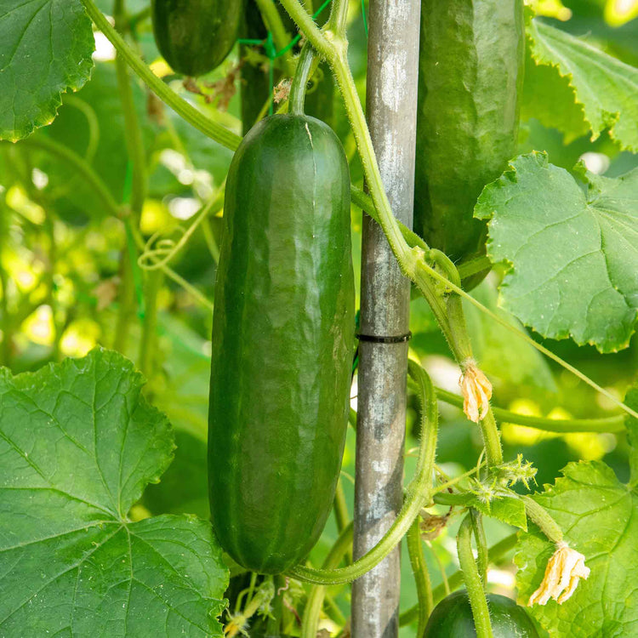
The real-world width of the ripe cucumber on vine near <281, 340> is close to 5.6 cm.
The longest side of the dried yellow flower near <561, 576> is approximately 2.9 cm.
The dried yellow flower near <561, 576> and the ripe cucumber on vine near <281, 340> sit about 15.1 cm from each other.
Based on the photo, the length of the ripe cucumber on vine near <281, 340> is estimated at 20.5 cm.
